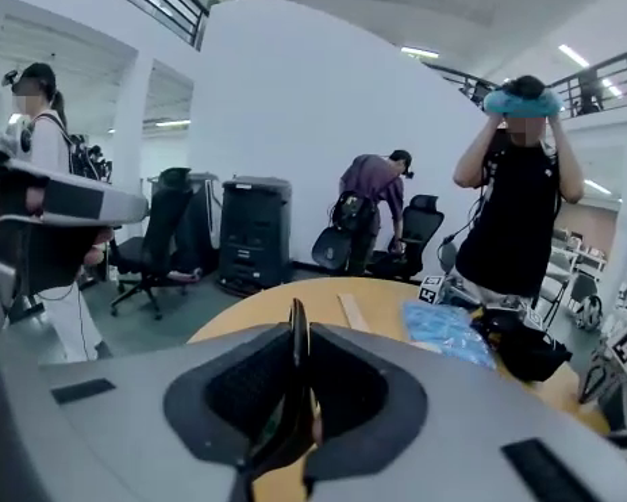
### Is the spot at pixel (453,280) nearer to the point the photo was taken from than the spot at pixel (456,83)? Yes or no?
yes

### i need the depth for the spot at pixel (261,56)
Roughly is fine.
The camera sees the spot at pixel (261,56) at a depth of 1.6 metres.

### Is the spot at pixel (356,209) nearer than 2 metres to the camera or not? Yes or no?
yes

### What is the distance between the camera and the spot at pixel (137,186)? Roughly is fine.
The range from the camera to the spot at pixel (137,186) is 1.5 metres.

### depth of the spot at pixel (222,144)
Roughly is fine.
The picture puts the spot at pixel (222,144) at a depth of 2.0 metres.

